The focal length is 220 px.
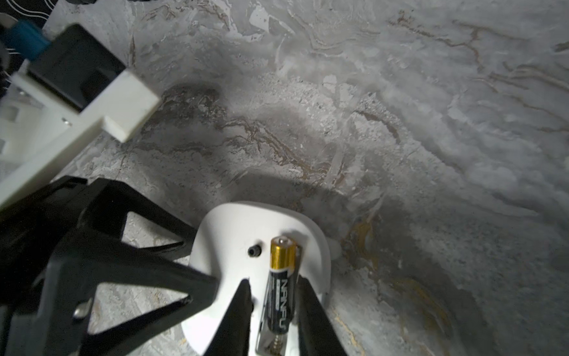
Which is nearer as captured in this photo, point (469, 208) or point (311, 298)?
point (311, 298)

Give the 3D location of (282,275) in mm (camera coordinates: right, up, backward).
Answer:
(-1, -44, -109)

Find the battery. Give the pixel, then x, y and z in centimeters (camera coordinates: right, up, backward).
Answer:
[280, 290], at (-0.2, -5.1, -10.8)

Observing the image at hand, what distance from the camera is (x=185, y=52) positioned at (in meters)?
0.246

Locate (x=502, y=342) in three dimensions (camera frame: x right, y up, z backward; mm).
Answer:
(117, -82, -126)

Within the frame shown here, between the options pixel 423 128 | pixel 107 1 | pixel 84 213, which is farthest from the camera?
pixel 107 1

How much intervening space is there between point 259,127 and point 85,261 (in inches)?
5.72

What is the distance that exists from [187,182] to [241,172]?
0.186ft

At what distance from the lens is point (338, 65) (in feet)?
0.608

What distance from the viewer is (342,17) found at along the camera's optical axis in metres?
0.194

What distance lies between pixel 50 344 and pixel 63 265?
29 mm

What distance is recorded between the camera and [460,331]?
131 mm

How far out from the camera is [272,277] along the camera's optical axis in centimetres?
11.0

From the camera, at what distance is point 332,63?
18.8 cm

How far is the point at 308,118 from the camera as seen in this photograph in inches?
7.23

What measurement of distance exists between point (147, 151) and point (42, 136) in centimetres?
13.6

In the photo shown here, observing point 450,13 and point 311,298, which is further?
point 450,13

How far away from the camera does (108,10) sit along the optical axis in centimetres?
31.9
